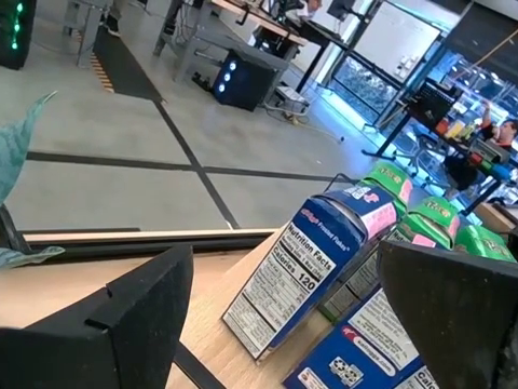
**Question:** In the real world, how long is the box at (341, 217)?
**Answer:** I'd guess 14.3 cm.

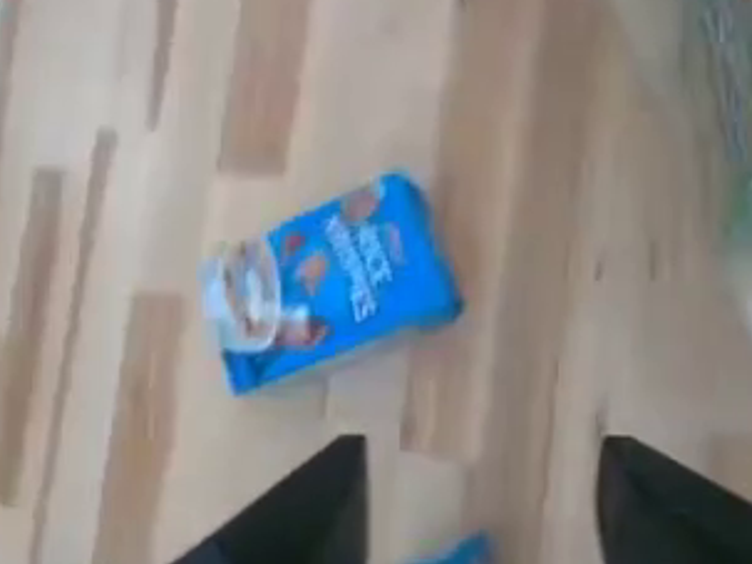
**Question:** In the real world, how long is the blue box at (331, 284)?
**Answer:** I'd guess 12.2 cm.

